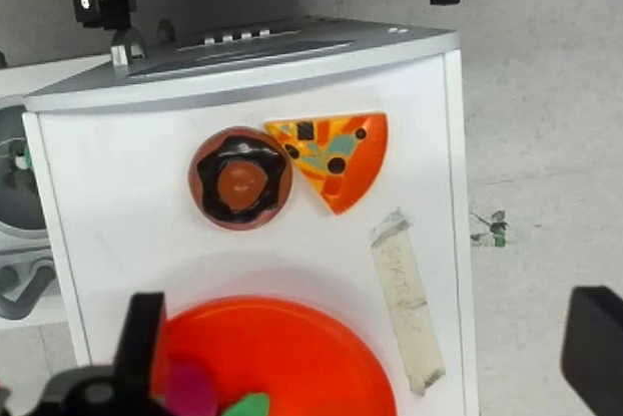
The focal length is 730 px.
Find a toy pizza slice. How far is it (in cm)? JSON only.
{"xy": [333, 144], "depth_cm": 41.9}
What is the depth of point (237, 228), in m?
0.432
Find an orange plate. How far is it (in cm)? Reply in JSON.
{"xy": [270, 347], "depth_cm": 47.2}
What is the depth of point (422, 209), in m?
0.443
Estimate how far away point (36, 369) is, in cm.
139.8
